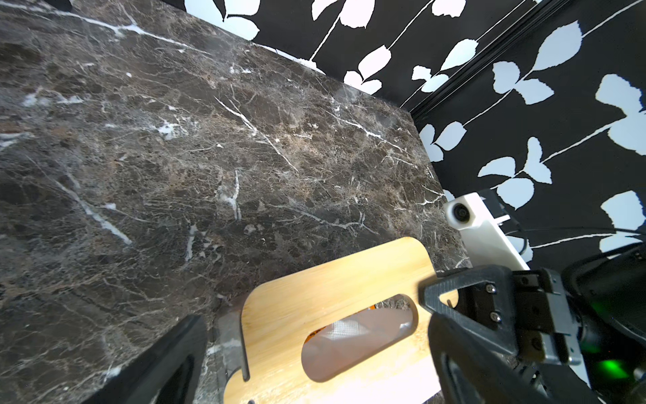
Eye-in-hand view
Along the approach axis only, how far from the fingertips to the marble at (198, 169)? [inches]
8.5 in
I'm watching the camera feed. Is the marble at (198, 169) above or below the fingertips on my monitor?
above
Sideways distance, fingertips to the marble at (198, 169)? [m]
left by 0.155 m
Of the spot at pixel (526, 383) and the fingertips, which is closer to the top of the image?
the fingertips
